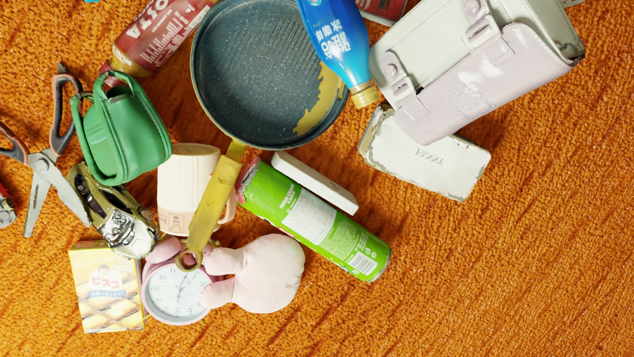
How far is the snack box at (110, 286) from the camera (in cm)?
66.2
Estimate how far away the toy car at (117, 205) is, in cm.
59.7
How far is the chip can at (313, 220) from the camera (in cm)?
64.1
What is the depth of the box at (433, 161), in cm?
63.4
